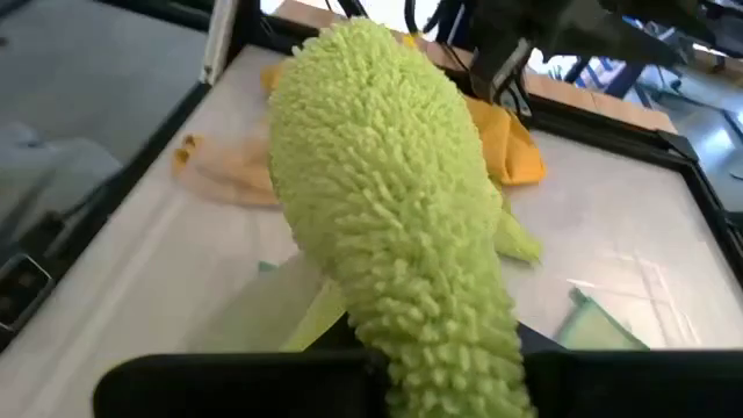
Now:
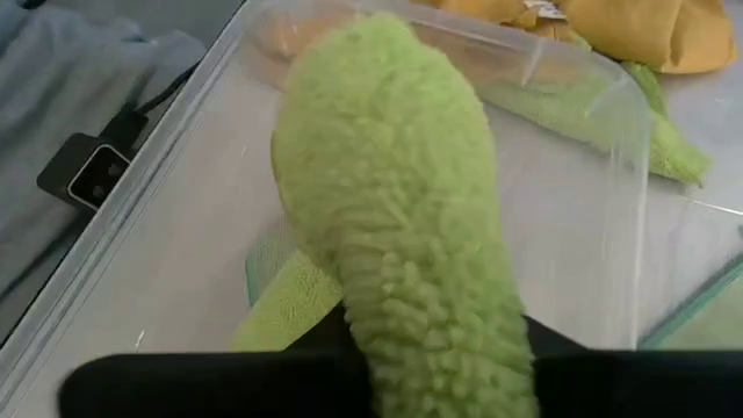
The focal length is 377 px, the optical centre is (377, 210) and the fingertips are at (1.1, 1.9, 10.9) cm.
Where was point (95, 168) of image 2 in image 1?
[12, 278]
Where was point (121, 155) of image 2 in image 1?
[35, 262]
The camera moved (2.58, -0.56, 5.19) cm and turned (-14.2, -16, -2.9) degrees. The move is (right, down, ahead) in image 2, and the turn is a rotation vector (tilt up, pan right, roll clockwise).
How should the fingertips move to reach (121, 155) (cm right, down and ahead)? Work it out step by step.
Same point in image 1: (35, 262)
Lens distortion: small
Corrected for the turn = (35, 262) rotated by (14.2, 16, 2.9) degrees = (191, 155)
Shift in x = 191 - 121 = 70 px
Pixels from centre = 191 - 377 = -186 px
Depth = (focal length * move right - pixels from centre * move ahead) / shift = (377 * 2.58 - (-186) * 5.19) / 70 = (972.66 - (-965.34)) / 70 = 1938 / 70 = 27.7 cm
Right of the camera ≈ -19.1 cm
Down from the camera ≈ -4.1 cm
From the fingertips = (right, down, depth) - fingertips = (-19.1, -4.1, 27.7) - (1.1, 1.9, 10.9) = (-20.2, -6.0, 16.8) cm
Is that point where the fingertips would close? no
